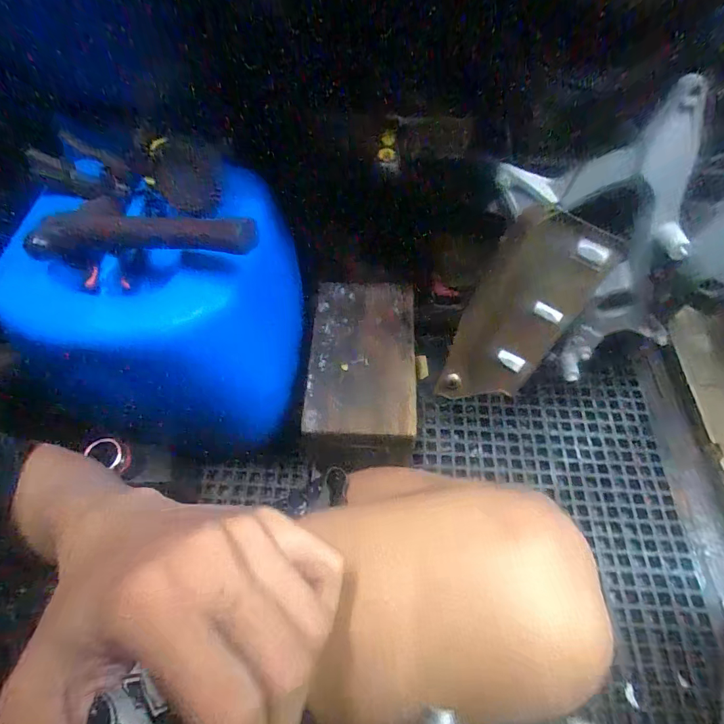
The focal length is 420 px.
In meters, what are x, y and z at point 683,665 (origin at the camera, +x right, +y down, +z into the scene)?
(0.460, 0.434, 0.599)

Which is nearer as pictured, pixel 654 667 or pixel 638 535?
pixel 654 667

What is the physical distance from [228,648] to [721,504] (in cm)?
88.5

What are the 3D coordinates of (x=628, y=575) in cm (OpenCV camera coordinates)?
(42.1, 33.8, 66.0)

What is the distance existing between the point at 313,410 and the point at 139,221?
313 mm

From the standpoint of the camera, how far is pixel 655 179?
0.514 metres

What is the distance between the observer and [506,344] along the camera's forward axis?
1.993 ft

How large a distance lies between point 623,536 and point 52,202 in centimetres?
92.5

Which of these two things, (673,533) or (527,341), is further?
(673,533)

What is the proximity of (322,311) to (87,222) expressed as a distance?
341mm

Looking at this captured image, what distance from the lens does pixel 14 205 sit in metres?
0.465

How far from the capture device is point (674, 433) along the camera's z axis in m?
0.770

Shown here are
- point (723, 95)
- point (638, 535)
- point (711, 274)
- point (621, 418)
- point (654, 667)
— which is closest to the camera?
point (723, 95)

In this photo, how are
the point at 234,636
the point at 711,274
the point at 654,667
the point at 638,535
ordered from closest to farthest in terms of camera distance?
the point at 234,636
the point at 711,274
the point at 654,667
the point at 638,535

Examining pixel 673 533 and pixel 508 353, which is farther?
pixel 673 533

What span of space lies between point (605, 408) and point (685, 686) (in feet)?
1.370

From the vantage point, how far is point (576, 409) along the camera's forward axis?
78.9cm

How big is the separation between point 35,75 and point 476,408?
0.738 meters

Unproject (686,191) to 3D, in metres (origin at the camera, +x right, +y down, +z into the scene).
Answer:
(0.403, -0.212, 0.519)

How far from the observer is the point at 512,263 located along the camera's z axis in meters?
0.567

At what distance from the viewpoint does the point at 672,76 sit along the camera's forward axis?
42.7 centimetres

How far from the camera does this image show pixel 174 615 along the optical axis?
0.133m

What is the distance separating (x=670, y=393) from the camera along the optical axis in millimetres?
791
